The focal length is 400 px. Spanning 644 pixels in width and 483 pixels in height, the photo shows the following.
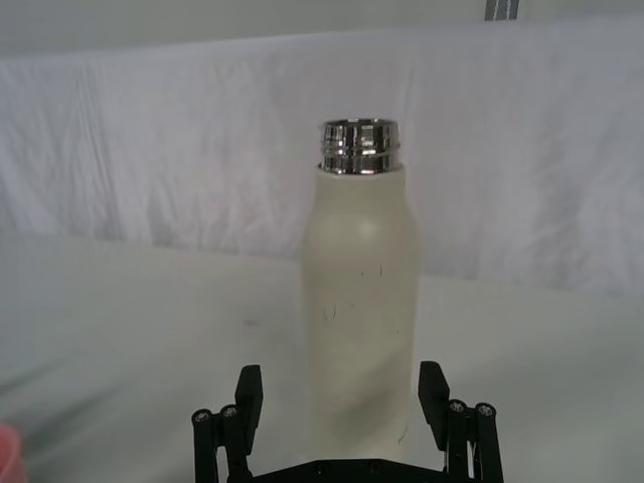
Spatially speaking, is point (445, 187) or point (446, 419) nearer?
point (446, 419)

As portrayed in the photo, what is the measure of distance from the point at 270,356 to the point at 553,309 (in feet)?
1.07

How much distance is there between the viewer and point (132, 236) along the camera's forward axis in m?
0.72

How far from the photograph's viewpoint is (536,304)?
467 mm

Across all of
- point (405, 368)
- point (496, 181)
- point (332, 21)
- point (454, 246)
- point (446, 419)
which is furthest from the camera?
point (332, 21)

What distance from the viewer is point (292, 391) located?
34.4 centimetres

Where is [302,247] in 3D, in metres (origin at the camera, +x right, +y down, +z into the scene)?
(-0.012, 0.000, 0.208)

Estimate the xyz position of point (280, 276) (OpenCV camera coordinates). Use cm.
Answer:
(-6.4, 4.0, 56.3)

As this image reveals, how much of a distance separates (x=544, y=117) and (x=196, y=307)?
18.85 inches

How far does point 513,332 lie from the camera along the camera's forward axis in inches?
16.38

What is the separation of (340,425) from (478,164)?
1.300 feet

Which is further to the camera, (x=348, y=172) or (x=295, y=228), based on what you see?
(x=295, y=228)

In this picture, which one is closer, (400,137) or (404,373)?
(404,373)

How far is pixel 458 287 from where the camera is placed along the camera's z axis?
51.7cm

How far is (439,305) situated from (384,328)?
298 mm

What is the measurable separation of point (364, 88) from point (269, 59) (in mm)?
138

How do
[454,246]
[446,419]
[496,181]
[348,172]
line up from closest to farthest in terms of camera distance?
1. [446,419]
2. [348,172]
3. [496,181]
4. [454,246]

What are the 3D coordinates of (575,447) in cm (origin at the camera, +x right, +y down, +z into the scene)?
(17.8, 14.3, 28.1)

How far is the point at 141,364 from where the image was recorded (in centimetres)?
38.8

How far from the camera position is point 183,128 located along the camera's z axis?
0.61 metres

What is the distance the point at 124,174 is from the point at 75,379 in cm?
40.9

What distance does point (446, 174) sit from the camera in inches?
20.57

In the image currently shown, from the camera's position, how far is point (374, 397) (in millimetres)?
215
